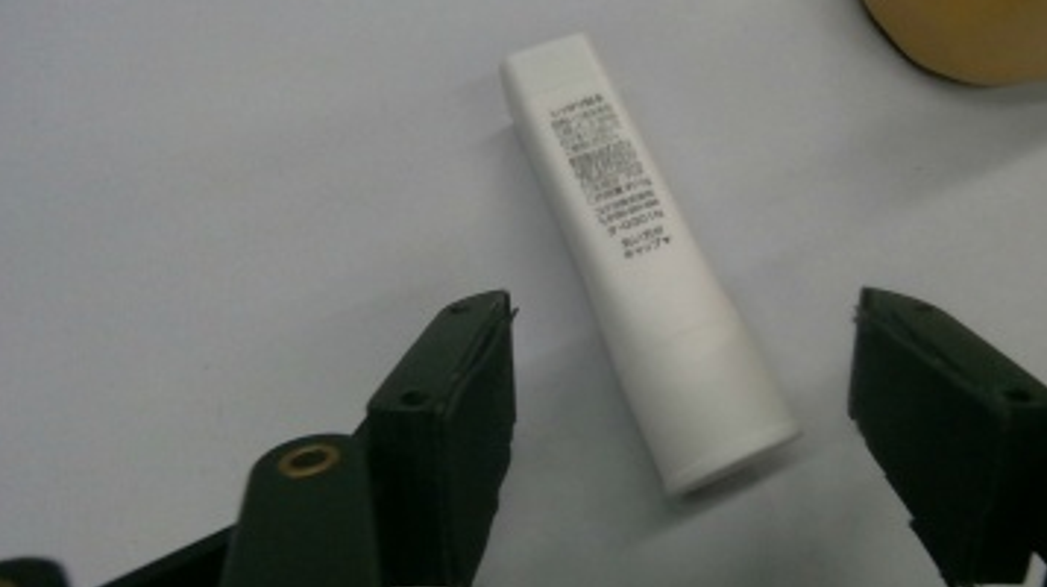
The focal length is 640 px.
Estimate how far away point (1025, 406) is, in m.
0.06
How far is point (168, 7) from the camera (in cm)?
15.2
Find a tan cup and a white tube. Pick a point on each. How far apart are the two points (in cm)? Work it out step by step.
Tan cup: at (1001, 13), depth ≈ 12.5 cm
White tube: at (693, 377), depth ≈ 9.9 cm
Difference in the image plane ≈ 9.4 cm
Depth difference = 12.5 - 9.9 = 2.6 cm
Total distance = √(difference in the image plane² + depth difference²) = √(9.4² + 2.6²) = 9.8 cm
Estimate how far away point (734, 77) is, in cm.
14.8
